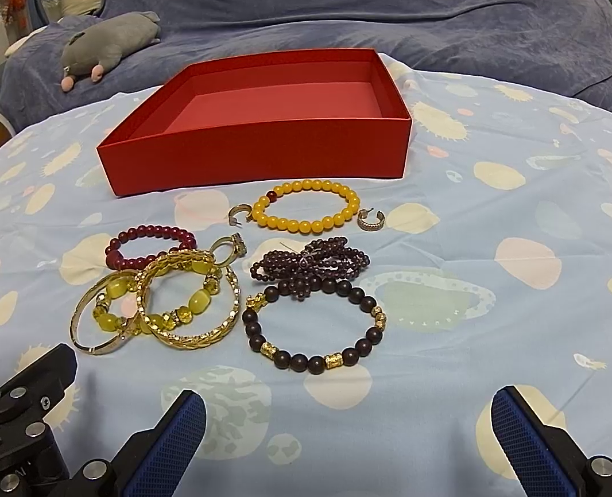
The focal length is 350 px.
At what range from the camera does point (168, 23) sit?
1205mm

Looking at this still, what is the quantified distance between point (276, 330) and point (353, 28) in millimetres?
1058

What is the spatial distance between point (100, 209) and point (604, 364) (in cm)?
37.5

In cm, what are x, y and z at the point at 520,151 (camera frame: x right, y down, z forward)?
(20.5, -10.3, 29.6)

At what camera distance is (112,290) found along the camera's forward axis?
197 millimetres

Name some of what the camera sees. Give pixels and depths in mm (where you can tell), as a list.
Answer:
- orange bead bracelet [310,205]
- empty red box [262,162]: 255 mm
- dark bead bracelet [316,329]

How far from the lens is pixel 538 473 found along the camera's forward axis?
6.3cm

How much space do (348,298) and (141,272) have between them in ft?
0.410

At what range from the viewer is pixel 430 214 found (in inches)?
8.89

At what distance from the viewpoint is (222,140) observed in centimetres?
24.2

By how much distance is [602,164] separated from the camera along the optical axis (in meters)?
0.287

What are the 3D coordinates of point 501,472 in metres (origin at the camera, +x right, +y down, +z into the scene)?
(0.079, 0.090, 0.108)

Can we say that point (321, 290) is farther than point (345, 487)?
Yes

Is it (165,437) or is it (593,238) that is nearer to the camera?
(165,437)

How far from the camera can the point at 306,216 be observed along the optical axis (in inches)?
9.10

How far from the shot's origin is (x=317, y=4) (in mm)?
1085

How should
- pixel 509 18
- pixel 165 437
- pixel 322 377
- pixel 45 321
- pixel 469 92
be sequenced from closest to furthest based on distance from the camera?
pixel 165 437, pixel 322 377, pixel 45 321, pixel 469 92, pixel 509 18

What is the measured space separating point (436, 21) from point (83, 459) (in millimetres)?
1416
